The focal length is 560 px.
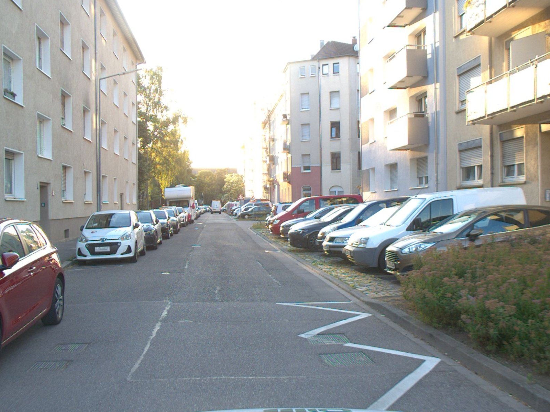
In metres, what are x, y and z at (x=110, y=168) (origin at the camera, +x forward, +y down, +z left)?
(34.23, -2.19, 10.12)

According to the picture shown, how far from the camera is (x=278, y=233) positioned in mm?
26676

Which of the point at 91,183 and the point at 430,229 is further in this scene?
the point at 91,183

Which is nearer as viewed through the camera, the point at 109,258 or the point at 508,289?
the point at 508,289

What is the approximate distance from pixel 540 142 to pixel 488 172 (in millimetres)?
3719

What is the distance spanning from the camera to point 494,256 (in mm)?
7453

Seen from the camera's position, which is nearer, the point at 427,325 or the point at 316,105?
the point at 427,325

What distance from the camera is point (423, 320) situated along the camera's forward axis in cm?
731

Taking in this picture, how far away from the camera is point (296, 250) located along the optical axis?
1992 cm

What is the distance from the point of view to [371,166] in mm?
32876

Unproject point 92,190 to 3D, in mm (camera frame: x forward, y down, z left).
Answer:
(29393, -798, 9632)

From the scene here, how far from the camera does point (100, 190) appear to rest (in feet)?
101

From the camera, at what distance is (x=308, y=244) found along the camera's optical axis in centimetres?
1906

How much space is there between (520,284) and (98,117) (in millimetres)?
28276

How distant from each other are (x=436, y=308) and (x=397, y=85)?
799 inches

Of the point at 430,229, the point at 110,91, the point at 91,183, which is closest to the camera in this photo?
the point at 430,229

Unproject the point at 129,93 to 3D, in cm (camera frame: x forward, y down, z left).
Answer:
(4187, -806, 1099)

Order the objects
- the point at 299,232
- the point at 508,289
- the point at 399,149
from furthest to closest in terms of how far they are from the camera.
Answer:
the point at 399,149, the point at 299,232, the point at 508,289

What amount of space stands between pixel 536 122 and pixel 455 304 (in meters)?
11.6

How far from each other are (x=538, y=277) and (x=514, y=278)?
1.11 m

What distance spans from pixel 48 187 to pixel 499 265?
18852 mm

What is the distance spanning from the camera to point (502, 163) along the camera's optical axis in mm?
18385

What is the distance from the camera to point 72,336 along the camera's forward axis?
7026 mm
